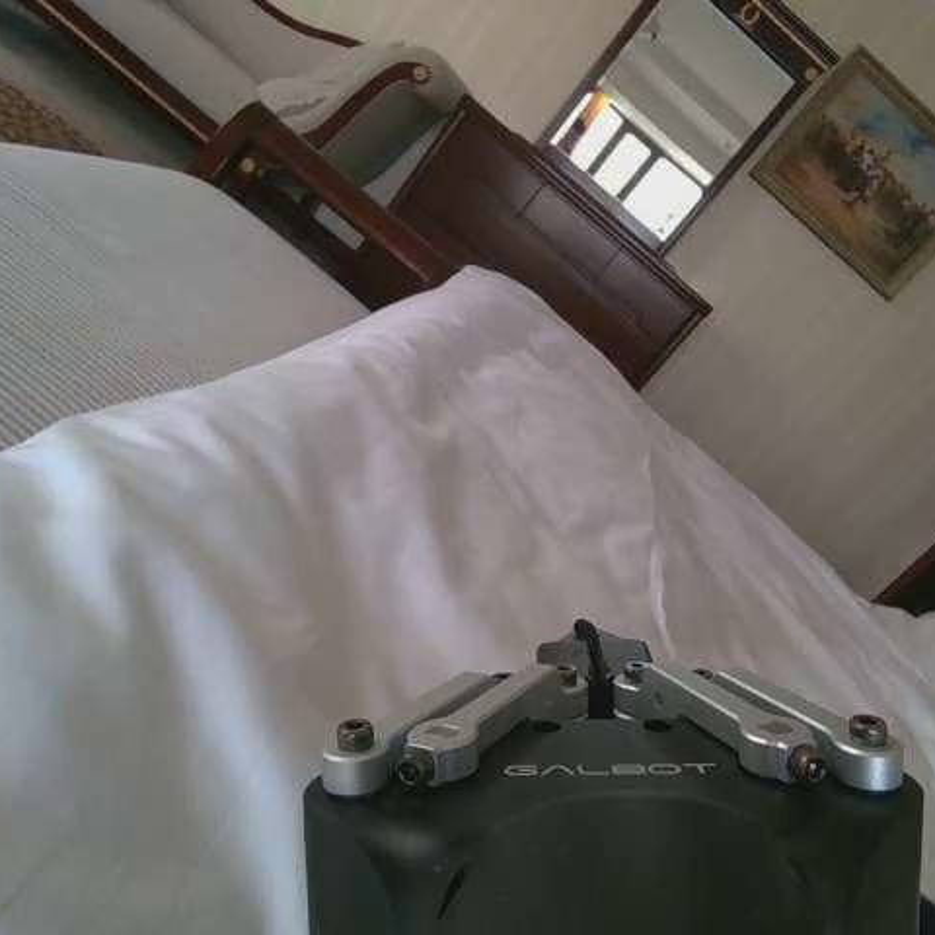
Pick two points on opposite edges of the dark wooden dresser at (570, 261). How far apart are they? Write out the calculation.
Actual size: about 113.9 cm
Edges: (428, 154), (678, 343)
Size in pixels = sqrt((678 - 428)^2 + (343 - 154)^2) = 313 px
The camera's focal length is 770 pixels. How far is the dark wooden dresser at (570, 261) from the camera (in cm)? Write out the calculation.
Depth = focal length * actual size / size in pixels = 770 * 113.9 / 313 = 280.2 cm
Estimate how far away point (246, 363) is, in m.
0.828
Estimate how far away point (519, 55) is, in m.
3.048
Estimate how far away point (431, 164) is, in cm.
275.9
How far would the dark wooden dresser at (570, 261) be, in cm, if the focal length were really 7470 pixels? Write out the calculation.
Depth = focal length * actual size / size in pixels = 7470 * 113.9 / 313 = 2718.3 cm
